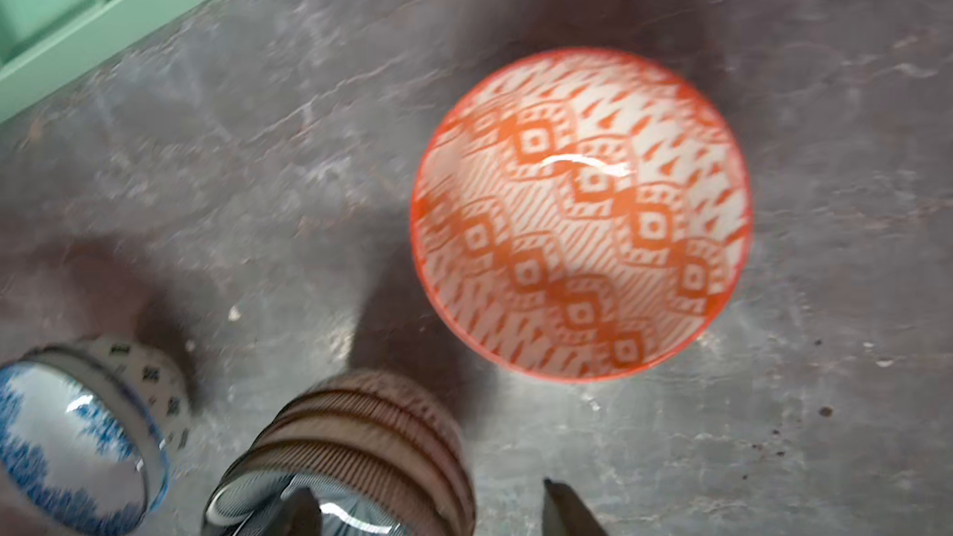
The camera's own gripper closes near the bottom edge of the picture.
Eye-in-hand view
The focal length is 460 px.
For alignment with the orange-red geometric bowl located at <578, 214>, is a rightward move of the end effector required? Yes or no? Yes
which way to nudge the arm for the dark lobed flower-shaped bowl located at <345, 533>, left or right left
how much further forward from the gripper tips to the dark lobed flower-shaped bowl located at <345, 533>
(Unit: centimetres) Leave out the unit. 9.0
